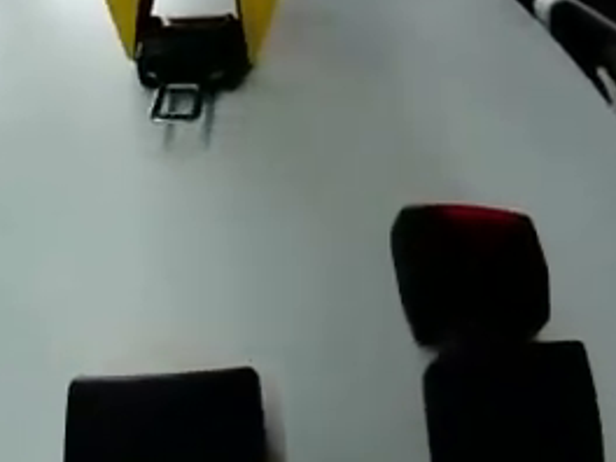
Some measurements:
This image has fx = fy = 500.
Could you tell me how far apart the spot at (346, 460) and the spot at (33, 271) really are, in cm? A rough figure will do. About 12cm, straight-line.
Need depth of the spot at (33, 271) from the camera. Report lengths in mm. Maybe 155mm.
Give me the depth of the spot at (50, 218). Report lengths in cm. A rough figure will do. 17cm, roughly.
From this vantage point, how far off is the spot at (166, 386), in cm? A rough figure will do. 10cm or so.
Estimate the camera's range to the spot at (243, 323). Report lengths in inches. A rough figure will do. About 6in.
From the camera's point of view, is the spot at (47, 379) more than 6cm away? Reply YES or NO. YES.
